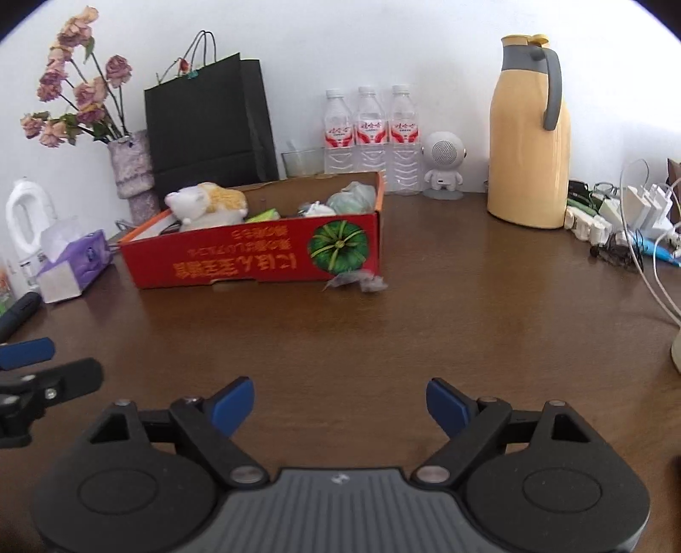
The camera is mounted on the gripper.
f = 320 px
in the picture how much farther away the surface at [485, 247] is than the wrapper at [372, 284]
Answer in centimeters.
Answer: 6.3
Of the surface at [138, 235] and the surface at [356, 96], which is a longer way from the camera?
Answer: surface at [356, 96]
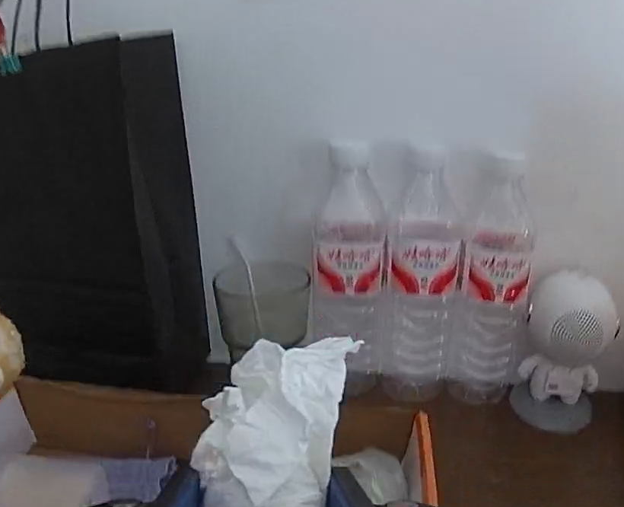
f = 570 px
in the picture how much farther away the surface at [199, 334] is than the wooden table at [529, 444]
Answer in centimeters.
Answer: 10.1
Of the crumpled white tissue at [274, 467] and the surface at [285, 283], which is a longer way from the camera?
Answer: surface at [285, 283]
